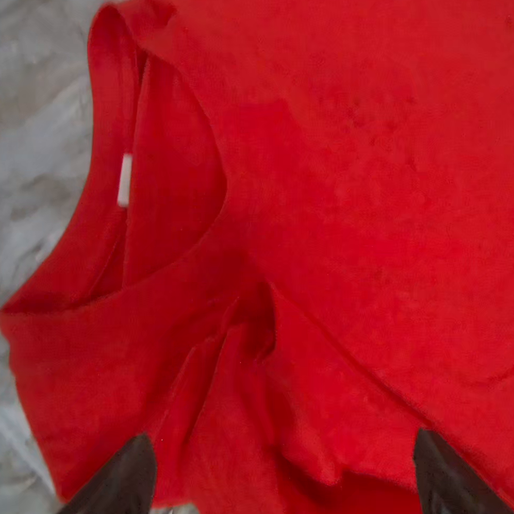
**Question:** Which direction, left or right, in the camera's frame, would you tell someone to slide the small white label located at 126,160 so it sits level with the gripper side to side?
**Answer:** right

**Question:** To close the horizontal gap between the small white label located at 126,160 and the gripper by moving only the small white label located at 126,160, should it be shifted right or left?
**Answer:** right

